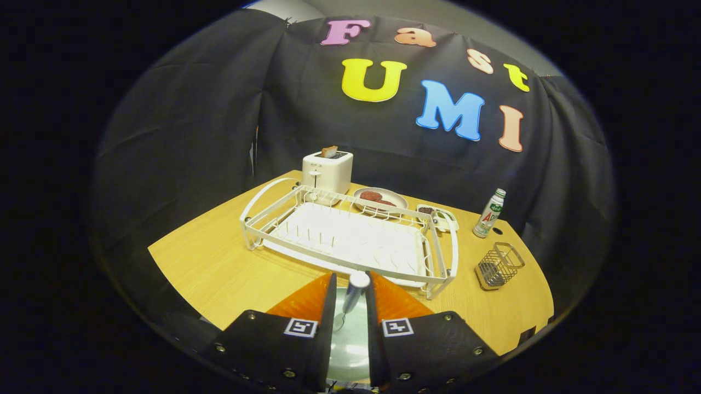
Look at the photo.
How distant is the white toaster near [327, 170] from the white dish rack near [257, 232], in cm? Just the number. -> 28.4
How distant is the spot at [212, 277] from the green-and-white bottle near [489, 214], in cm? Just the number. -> 79.8
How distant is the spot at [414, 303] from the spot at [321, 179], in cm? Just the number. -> 47.6
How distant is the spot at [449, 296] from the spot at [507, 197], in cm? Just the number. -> 93.3
